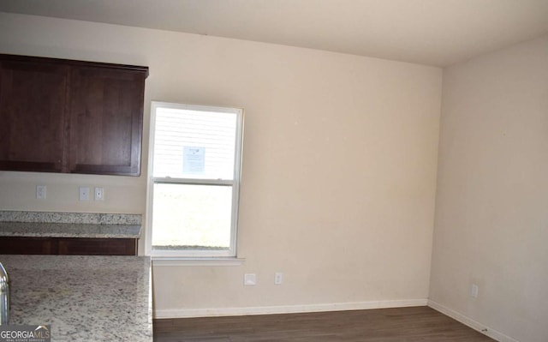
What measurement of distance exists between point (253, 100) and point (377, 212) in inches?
70.7

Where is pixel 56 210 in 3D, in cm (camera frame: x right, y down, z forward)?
(-192, 35, 350)

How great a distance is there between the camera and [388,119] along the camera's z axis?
435 centimetres

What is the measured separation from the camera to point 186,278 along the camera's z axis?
149 inches

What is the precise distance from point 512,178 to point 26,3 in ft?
14.3

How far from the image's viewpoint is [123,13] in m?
3.28

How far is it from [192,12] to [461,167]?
3068mm

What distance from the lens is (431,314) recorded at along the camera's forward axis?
166 inches

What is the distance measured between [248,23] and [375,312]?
3151 mm

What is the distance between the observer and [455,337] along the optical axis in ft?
12.0

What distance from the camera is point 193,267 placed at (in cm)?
380

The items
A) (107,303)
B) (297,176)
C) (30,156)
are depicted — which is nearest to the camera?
(107,303)

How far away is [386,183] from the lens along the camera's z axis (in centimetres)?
436

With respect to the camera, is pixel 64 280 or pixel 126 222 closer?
pixel 64 280

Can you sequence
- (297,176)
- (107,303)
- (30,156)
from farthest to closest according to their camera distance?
1. (297,176)
2. (30,156)
3. (107,303)

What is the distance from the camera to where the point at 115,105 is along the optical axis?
10.9 ft

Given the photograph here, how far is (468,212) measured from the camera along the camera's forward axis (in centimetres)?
405

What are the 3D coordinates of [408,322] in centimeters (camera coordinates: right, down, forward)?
(133, 151, 395)

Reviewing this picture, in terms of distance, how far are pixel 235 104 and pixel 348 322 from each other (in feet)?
7.88

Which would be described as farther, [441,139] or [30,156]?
[441,139]

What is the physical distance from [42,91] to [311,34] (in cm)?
232

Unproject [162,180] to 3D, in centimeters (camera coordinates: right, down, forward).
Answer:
(-105, 9, 375)

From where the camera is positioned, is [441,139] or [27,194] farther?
[441,139]
